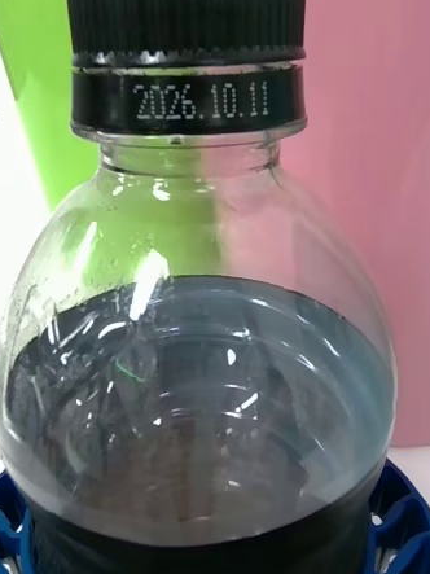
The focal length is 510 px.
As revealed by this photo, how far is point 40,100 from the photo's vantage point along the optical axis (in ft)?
0.831

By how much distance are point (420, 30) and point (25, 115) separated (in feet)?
0.696

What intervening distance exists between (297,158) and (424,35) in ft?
0.155

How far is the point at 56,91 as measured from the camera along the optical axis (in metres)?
0.245

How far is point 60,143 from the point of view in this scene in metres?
0.265

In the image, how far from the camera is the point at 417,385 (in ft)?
0.656

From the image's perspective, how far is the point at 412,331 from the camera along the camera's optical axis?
18.4 centimetres

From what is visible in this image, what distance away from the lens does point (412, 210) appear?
156mm

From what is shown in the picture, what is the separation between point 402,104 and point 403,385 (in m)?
0.111

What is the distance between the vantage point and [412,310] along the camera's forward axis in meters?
0.178

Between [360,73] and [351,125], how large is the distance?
0.014 meters

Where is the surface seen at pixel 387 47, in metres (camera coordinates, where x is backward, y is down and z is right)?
(-0.129, -0.061, 0.044)

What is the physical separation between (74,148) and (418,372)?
195 millimetres

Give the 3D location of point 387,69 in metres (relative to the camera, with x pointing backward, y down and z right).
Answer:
(-0.132, -0.057, 0.045)

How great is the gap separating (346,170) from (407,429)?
12.0 cm

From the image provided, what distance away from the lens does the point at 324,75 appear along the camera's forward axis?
139 millimetres

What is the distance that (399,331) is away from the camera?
0.185 metres

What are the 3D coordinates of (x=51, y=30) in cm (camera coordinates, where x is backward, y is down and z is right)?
(-22.6, -11.7, -7.5)
